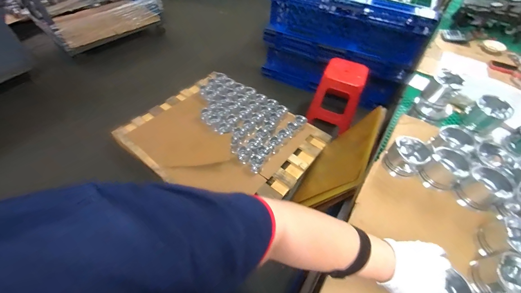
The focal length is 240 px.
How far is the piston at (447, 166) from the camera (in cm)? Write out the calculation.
Edges: (418, 169), (470, 169)
Physical size: about 13.7 cm
Size in the image = 470 - 418 = 52 px
Depth = focal length * physical size / size in the image = 240 * 13.7 / 52 = 63.2 cm
